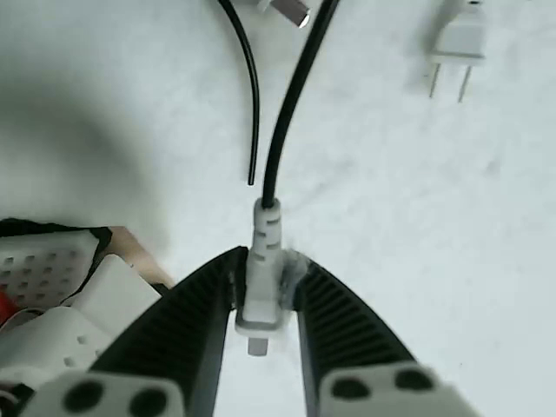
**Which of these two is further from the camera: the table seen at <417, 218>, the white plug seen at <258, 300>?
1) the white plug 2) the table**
2

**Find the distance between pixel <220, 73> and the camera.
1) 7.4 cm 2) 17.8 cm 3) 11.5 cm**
2

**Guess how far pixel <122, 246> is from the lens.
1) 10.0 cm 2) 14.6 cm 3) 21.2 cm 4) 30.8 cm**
3

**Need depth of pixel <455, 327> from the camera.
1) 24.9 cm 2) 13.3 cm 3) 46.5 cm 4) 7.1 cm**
1

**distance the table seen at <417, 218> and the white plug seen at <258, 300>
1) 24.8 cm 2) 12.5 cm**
2

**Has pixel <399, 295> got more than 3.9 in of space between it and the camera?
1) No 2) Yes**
2

